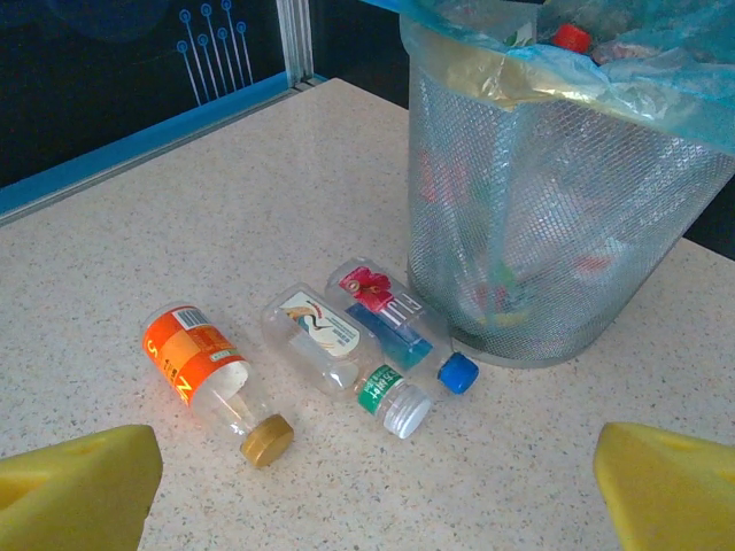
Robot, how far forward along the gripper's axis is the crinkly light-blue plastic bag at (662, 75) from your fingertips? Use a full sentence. Counting only the direction the gripper points, the crinkly light-blue plastic bag is ahead of the jaw tips by 145 millimeters.
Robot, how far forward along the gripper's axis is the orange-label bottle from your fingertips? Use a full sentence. Counting only the direction the gripper points, the orange-label bottle is ahead of the jaw tips by 237 millimeters.
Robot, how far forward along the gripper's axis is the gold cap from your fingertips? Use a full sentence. Counting only the direction the gripper points, the gold cap is ahead of the jaw tips by 181 millimeters.
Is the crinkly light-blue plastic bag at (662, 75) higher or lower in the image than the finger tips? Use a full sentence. In the image, the crinkly light-blue plastic bag at (662, 75) appears higher than the finger tips.
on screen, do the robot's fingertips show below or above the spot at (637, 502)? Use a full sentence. In the image, the robot's fingertips are above the spot at (637, 502).
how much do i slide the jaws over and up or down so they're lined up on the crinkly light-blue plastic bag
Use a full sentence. The in-plane displacement between the gripper axis and the crinkly light-blue plastic bag amounts to 125 millimeters to the right and 67 millimeters up.
